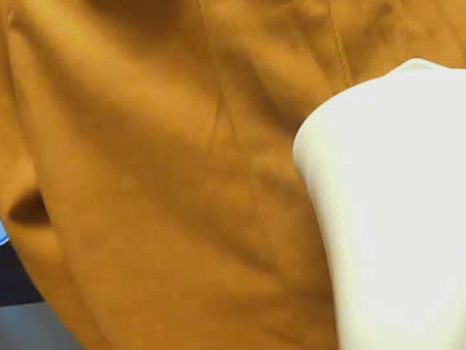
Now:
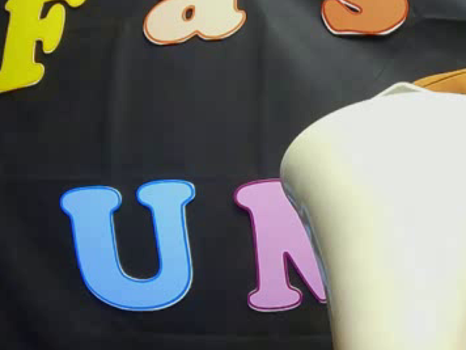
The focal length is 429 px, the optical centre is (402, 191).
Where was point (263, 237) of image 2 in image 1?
hidden
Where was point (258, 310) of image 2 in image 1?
hidden
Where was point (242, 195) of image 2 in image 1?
hidden
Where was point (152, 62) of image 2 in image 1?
out of view
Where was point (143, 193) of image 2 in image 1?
out of view
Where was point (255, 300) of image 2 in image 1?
hidden
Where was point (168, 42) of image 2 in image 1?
out of view
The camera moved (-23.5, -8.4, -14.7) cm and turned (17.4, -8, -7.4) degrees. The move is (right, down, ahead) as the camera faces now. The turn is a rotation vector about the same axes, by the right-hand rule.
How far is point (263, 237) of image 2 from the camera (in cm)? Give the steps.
Match in image 1: hidden, so can't triangulate
Depth ≈ 84.3 cm
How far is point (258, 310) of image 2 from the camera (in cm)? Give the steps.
Match in image 1: hidden, so can't triangulate
Depth ≈ 84.4 cm
